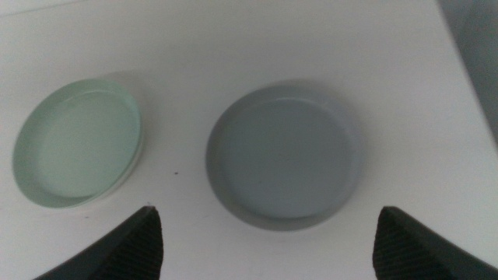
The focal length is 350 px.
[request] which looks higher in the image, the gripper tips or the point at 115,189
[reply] The point at 115,189
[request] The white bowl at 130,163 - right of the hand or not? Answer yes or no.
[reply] No
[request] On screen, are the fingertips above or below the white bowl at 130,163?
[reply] Below
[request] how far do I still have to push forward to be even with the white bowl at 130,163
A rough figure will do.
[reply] About 31 cm
